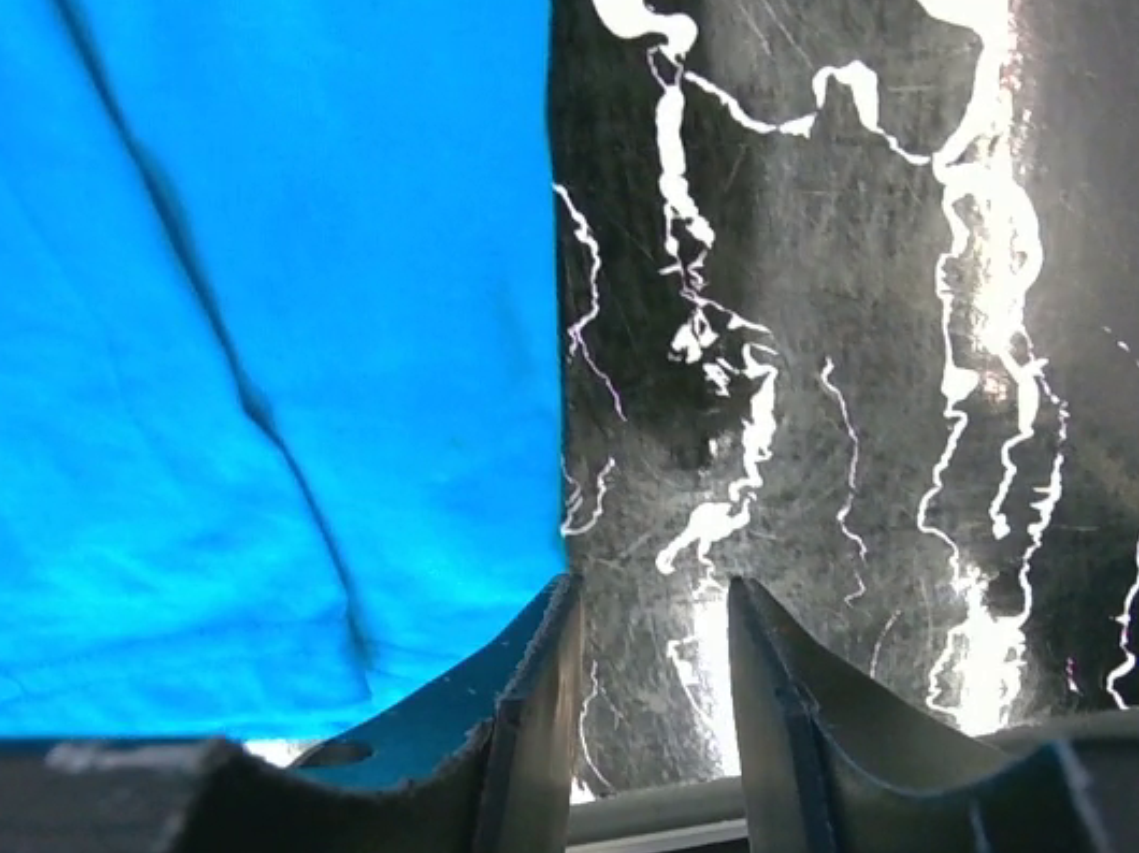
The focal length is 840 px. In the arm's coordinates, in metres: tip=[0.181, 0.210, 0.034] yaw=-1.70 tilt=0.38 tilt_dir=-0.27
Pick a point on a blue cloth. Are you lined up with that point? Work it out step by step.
Blue cloth: pixel (261, 250)
Going straight down, the gripper lands at: (647, 516)
Error right in the image ~ -0.062 m
Error up in the image ~ 0.058 m
Image right, in the arm's axes = (cos(yaw), sin(yaw)) = (cos(-1.70), sin(-1.70)) = (-0.129, -0.992)
Image up, in the arm's axes = (-sin(yaw), cos(yaw)) = (0.992, -0.129)
Move = error right * image right + error up * image up = -0.062 * (-0.129, -0.992) + 0.058 * (0.992, -0.129) = (0.066, 0.054) m
Target = tip + move = (0.181, 0.210) + (0.066, 0.054) = (0.247, 0.264) m
Distance to move = sqrt(0.066**2 + 0.054**2) = 0.085 m
Lined up (within 0.02 m)? 0.085 >= 0.02, so no
